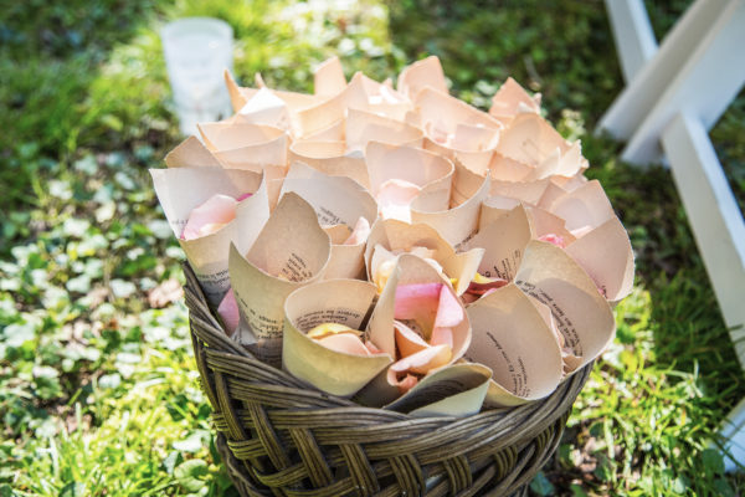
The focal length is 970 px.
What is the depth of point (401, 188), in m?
0.821
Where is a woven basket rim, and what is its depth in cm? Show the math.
Position in the image: (347, 403)
Edges: (190, 317), (551, 421)
Apparent size = sqrt((551 - 190)**2 + (421 - 317)**2) = 376 px
True size ~ 28.0 cm
Depth = focal length * true size / apparent size = 970 * 28.0 / 376 = 72.2 cm
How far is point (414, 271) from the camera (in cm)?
72.5
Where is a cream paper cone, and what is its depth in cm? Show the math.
Position in the image: (276, 272)
Edges: (248, 348), (303, 200)
Apparent size = sqrt((303 - 248)**2 + (348 - 200)**2) = 158 px
True size ~ 11.9 cm
Depth = focal length * true size / apparent size = 970 * 11.9 / 158 = 73.1 cm
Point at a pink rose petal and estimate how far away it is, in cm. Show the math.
Position in the image: (210, 216)
Edges: (181, 236), (235, 199)
Apparent size = sqrt((235 - 181)**2 + (236 - 199)**2) = 65 px
True size ~ 5.1 cm
Depth = focal length * true size / apparent size = 970 * 5.1 / 65 = 76.1 cm
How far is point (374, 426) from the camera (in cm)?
67.1
